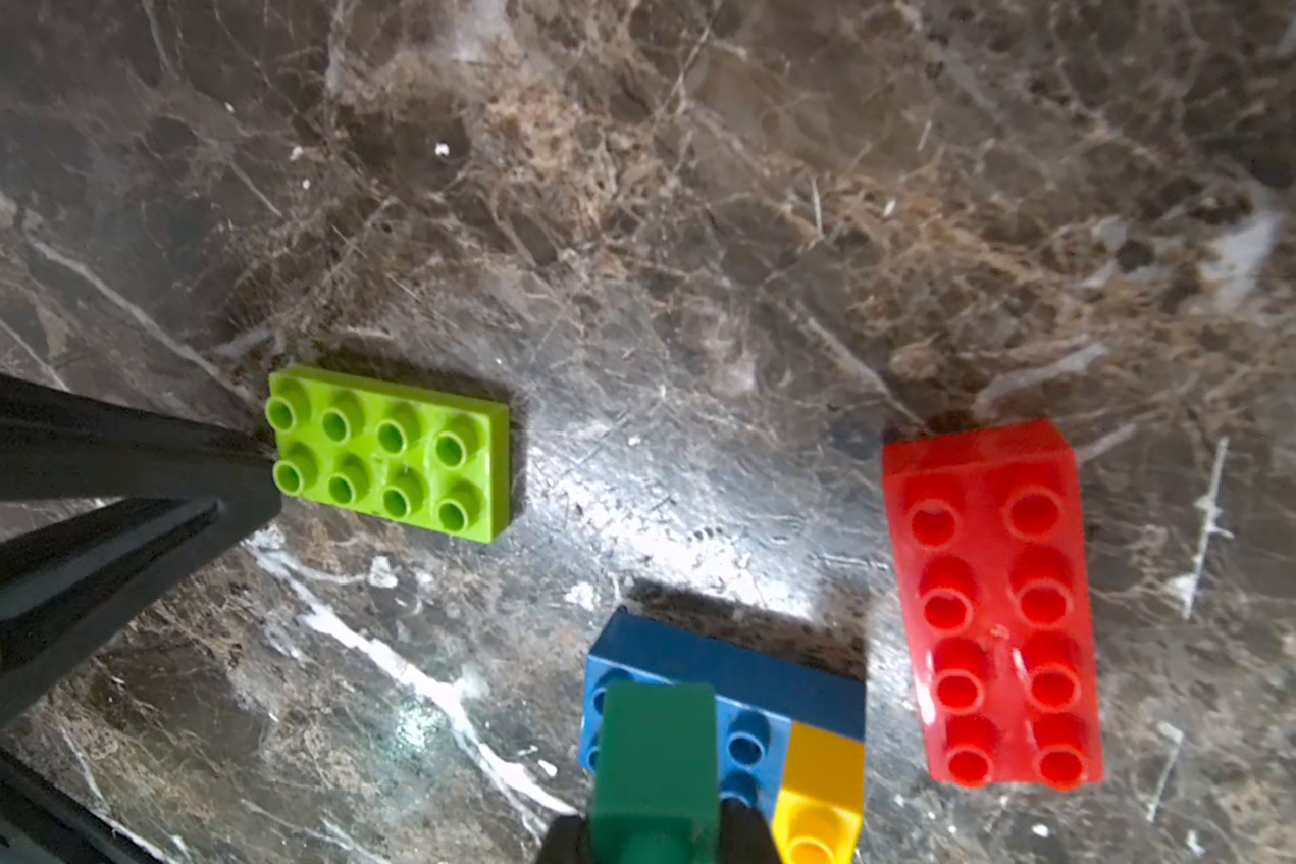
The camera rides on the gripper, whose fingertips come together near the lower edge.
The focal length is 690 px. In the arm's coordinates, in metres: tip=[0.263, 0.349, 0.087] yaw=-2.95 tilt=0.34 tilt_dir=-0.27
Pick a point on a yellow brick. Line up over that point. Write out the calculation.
Yellow brick: at (819, 806)
Where the gripper would land: (660, 850)
Error right in the picture ≈ 0.020 m
Error up in the picture ≈ -0.022 m (measured parallel to the ground, though from here the point appears above the landing spot)
Picture right, in the arm's axes = (cos(yaw), sin(yaw)) = (cos(-2.95), sin(-2.95)) = (-0.982, -0.190)
Picture up, in the arm's axes = (-sin(yaw), cos(yaw)) = (0.190, -0.982)
Move = error right × picture right + error up × picture up = 0.020 × (-0.982, -0.190) + (-0.022) × (0.190, -0.982) = (-0.024, 0.018) m
New position = tip + move = (0.263, 0.349) + (-0.024, 0.018) = (0.239, 0.367) m
Length of the move = √((-0.024)² + 0.018²) = 0.030 m
Already lined up (within 0.02 m)? 0.030 ≥ 0.02, so no
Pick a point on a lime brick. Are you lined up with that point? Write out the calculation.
Lime brick: at (398, 453)
Where the gripper would land: (660, 850)
Error right in the picture ≈ -0.085 m
Error up in the picture ≈ 0.027 m
Picture right, in the arm's axes = (cos(yaw), sin(yaw)) = (cos(-2.95), sin(-2.95)) = (-0.982, -0.190)
Picture up, in the arm's axes = (-sin(yaw), cos(yaw)) = (0.190, -0.982)
Move = error right × picture right + error up × picture up = -0.085 × (-0.982, -0.190) + 0.027 × (0.190, -0.982) = (0.089, -0.010) m
New position = tip + move = (0.263, 0.349) + (0.089, -0.010) = (0.352, 0.339) m
Length of the move = √(0.089² + (-0.010)²) = 0.090 m
Lined up (within 0.02 m)? 0.090 ≥ 0.02, so no
